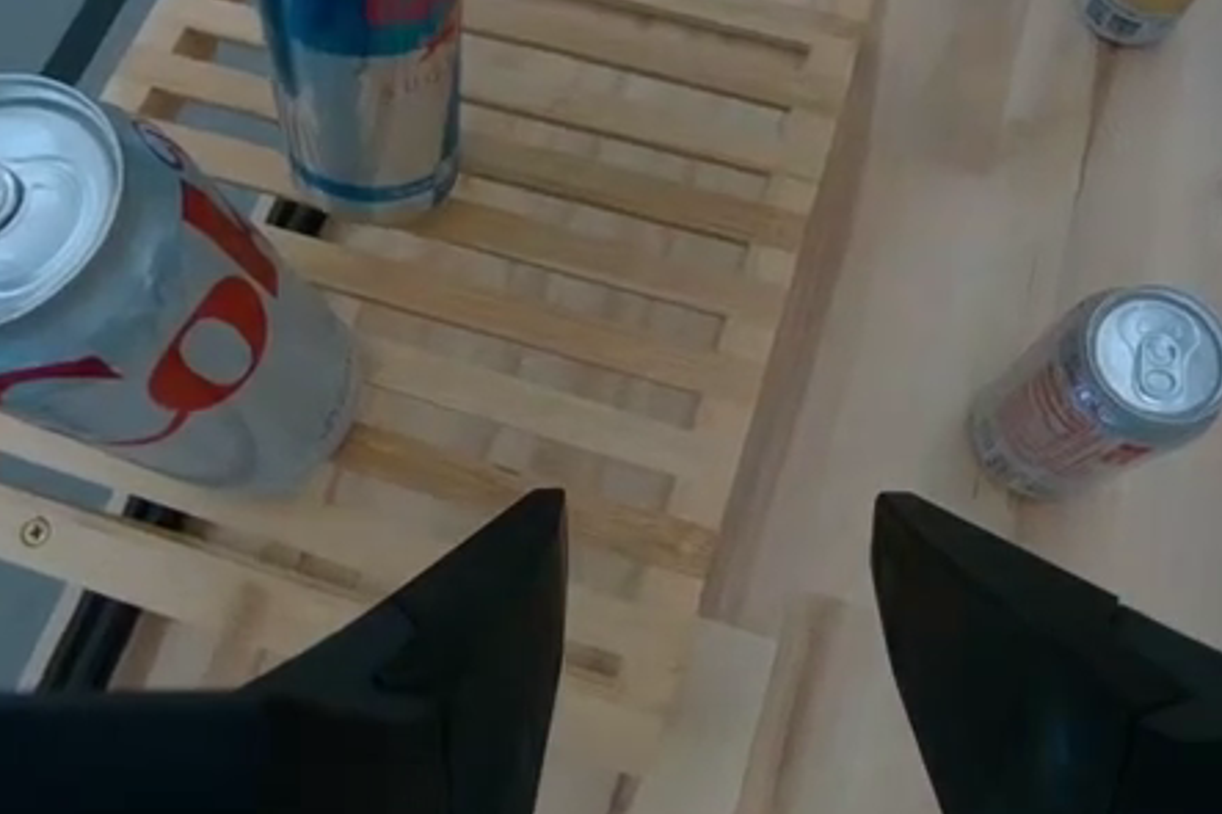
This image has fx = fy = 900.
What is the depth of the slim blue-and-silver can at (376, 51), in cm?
22.6
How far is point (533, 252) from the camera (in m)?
0.289
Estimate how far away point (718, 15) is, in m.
0.319
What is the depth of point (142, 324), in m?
0.170
